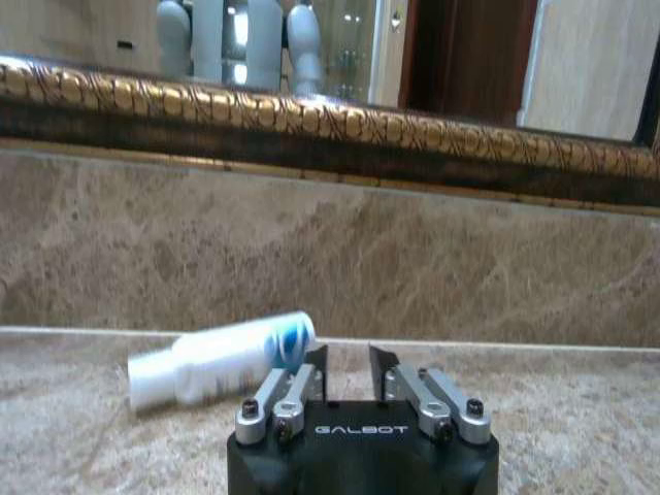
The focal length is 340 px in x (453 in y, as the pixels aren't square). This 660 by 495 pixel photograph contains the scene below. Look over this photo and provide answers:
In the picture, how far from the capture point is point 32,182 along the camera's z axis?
0.947 feet

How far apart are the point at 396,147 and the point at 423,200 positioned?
0.051m

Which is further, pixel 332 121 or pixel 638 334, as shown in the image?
pixel 638 334

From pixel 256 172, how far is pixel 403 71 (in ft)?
3.941

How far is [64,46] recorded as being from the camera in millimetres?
1513

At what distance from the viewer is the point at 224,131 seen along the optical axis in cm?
28.6

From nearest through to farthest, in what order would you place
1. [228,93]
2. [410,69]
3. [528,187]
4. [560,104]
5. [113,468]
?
[113,468] → [228,93] → [528,187] → [560,104] → [410,69]

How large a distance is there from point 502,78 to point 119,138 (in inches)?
33.58

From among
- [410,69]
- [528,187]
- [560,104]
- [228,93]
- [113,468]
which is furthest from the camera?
[410,69]

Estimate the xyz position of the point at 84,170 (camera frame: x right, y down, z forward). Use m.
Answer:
(-0.216, -0.054, 0.291)

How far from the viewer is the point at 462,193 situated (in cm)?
34.2

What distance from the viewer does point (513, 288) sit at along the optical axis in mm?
368

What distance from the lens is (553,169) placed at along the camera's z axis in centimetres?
34.2

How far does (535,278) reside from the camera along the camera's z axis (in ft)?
1.216

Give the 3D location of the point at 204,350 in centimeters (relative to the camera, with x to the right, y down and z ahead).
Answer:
(-9.8, 5.6, 25.9)

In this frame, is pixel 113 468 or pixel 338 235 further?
pixel 338 235

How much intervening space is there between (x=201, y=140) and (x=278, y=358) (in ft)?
0.508

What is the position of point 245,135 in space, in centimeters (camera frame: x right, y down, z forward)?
(-7.4, -7.6, 28.9)

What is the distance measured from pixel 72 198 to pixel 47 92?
6.6 cm

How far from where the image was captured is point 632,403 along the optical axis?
0.311 metres

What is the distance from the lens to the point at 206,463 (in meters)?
0.211

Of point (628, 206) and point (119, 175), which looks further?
point (628, 206)

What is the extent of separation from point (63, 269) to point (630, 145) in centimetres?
57.7
